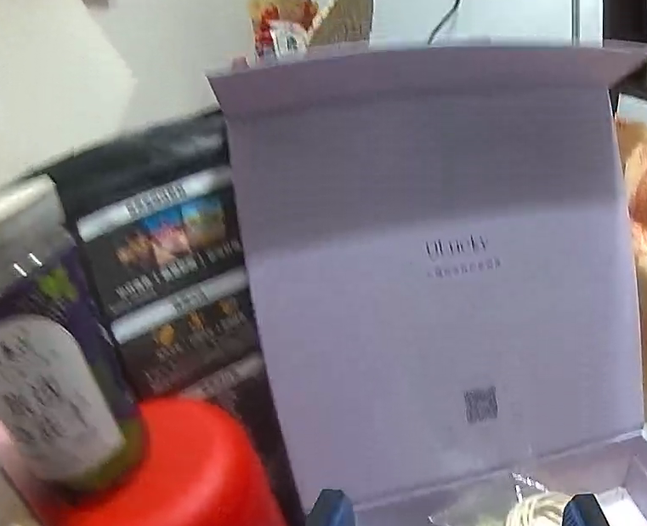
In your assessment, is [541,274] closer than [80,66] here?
Yes

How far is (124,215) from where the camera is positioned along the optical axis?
255mm

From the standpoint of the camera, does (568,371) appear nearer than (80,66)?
Yes

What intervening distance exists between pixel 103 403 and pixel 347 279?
0.14 m

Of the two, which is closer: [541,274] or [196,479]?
[196,479]

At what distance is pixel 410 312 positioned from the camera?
0.894 feet

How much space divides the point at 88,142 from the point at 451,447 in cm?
36.8

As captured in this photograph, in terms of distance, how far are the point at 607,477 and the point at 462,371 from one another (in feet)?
0.44

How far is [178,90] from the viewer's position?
2.030ft

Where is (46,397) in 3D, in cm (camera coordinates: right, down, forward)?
(-10.2, 4.1, 16.5)

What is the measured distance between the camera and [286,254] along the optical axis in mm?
272

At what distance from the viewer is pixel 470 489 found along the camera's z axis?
0.903 feet

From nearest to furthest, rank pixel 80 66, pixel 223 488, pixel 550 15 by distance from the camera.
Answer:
pixel 223 488, pixel 80 66, pixel 550 15

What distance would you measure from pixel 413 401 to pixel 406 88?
169mm

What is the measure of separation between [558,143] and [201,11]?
0.56 metres

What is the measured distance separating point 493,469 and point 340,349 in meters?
0.12

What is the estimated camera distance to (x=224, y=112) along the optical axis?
0.859 ft

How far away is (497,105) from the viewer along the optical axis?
273mm

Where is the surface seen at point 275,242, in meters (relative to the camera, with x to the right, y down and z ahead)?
(-0.025, -0.011, 0.273)

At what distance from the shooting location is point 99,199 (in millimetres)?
249

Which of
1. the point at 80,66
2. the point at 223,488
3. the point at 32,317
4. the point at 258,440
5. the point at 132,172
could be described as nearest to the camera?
the point at 32,317

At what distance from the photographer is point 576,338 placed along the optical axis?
0.27 metres

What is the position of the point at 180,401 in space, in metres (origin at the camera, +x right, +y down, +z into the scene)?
(-0.071, 0.062, 0.239)
